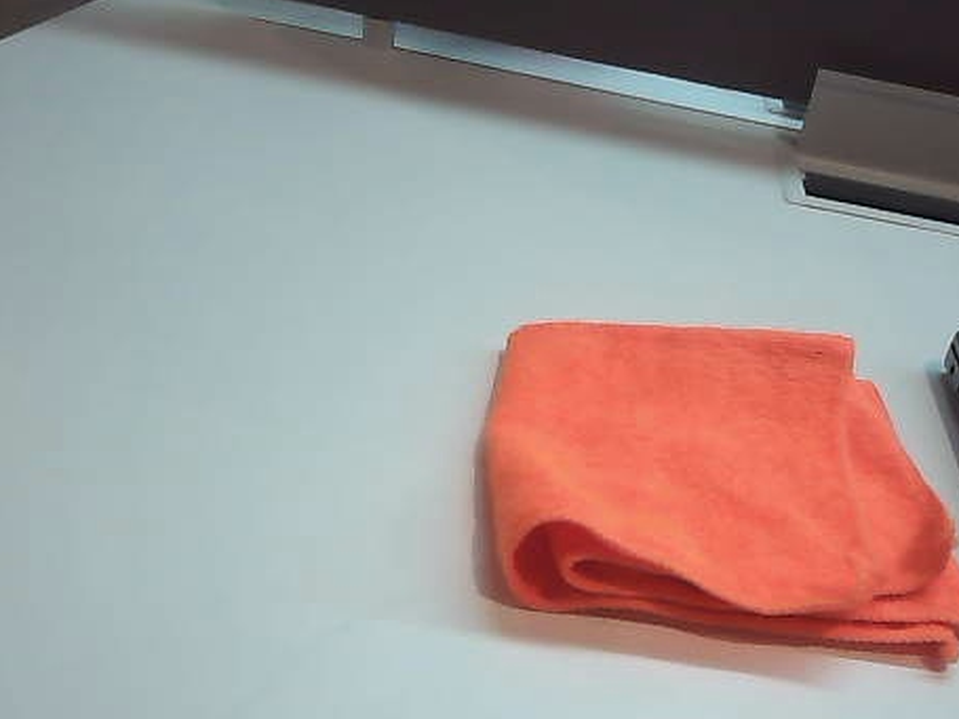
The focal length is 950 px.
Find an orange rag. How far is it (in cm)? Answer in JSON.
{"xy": [696, 475], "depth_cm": 33.5}
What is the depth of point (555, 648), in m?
0.278
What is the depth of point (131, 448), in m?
0.320
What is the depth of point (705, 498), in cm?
32.6
